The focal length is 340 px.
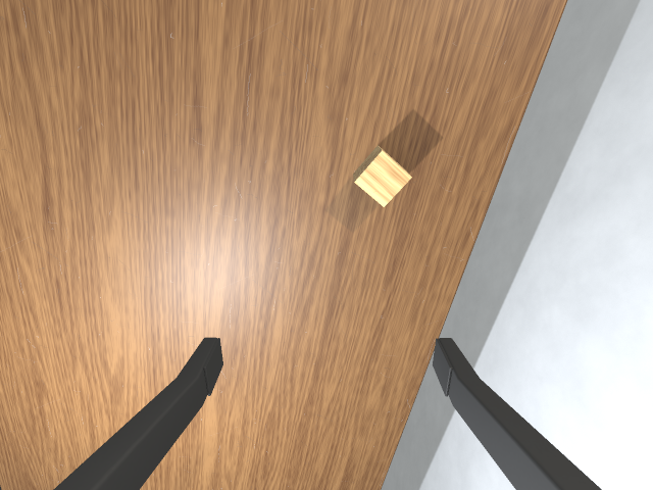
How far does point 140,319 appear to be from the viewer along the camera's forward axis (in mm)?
366

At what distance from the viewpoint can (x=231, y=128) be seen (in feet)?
0.94

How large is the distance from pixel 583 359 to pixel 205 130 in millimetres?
468

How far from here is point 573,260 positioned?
0.43m

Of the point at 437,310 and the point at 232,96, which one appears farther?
the point at 437,310

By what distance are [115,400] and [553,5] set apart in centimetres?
57.6

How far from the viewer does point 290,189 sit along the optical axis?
0.31m

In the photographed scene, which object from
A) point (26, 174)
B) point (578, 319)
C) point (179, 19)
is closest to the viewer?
point (179, 19)

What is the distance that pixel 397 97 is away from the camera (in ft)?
0.90

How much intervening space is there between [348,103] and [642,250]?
0.33m

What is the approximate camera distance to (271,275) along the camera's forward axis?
34.0cm

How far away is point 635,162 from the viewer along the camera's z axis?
1.220ft

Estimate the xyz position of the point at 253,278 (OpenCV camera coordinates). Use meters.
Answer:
(-0.073, 0.033, 0.343)

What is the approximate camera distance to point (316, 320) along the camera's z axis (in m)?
0.36

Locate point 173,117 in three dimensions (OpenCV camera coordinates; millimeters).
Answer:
(-127, -106, 285)

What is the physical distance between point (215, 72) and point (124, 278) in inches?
8.62

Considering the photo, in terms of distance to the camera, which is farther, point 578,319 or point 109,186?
point 578,319
